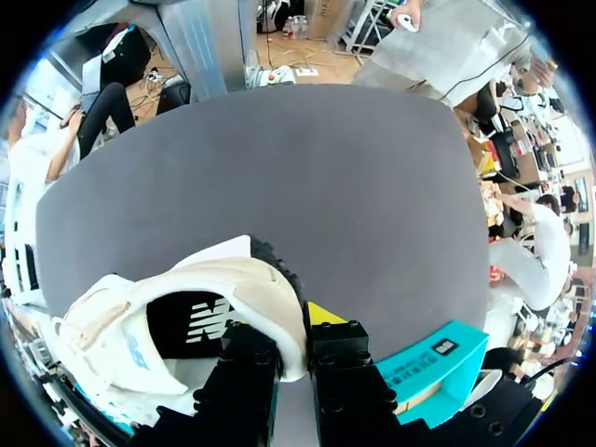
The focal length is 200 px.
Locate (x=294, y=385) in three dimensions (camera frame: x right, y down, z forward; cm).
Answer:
(-0.3, 32.8, 31.5)

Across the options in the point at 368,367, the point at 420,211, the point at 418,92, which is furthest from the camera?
the point at 418,92

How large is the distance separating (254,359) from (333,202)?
308mm

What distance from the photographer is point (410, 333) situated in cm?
35.0

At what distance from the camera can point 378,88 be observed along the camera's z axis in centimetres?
38.5

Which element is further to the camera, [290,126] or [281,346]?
[290,126]

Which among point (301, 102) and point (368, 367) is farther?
point (301, 102)

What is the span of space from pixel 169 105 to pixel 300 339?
1.193 m

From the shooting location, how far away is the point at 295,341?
81mm

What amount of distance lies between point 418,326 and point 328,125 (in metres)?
0.491

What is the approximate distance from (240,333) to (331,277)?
0.271m

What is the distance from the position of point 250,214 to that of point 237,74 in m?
0.636

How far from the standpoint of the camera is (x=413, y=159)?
378 millimetres

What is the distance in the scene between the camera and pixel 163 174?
31.2cm

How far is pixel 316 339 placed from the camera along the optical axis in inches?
2.96

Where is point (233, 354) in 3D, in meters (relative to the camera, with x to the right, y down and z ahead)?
(-0.027, 0.055, 0.070)

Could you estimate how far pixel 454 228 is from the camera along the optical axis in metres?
0.383

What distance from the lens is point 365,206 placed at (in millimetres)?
354

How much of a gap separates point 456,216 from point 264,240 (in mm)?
477

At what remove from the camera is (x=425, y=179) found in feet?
1.242

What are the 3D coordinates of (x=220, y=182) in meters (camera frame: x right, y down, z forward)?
(-0.134, -0.081, 0.325)

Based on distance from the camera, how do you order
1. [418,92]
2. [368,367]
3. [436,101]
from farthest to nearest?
[418,92], [436,101], [368,367]

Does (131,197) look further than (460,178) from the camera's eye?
No
